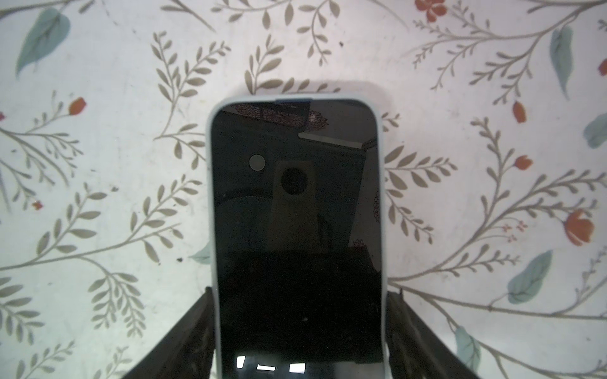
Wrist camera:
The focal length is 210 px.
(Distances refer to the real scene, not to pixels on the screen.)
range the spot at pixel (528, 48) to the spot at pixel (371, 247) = 12.4 cm
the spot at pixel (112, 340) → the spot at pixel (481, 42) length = 22.7 cm
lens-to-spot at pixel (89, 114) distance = 9.9 cm
